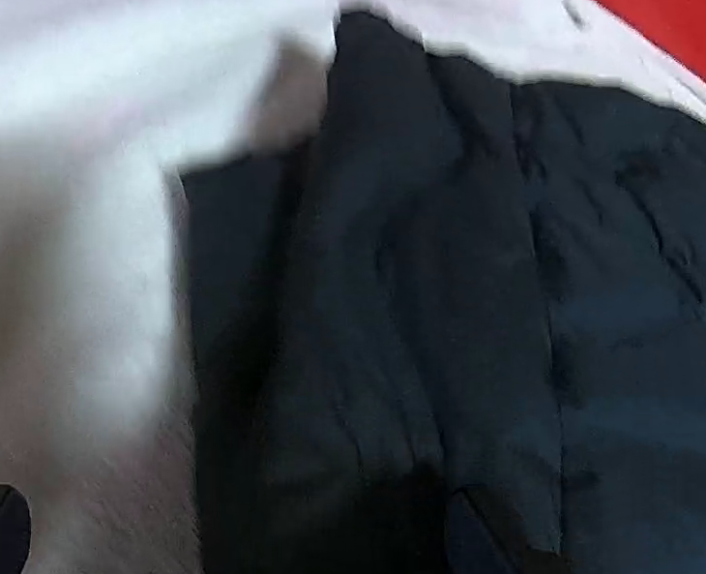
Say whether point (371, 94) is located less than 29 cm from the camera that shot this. Yes
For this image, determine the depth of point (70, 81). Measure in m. 0.214 m from the camera.
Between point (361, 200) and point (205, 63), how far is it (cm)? roughly 13.6 cm
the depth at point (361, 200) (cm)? Depth: 15.8 cm.
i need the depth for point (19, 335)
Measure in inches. Maybe 6.1 in.
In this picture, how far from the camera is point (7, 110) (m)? About 0.195 m from the camera.
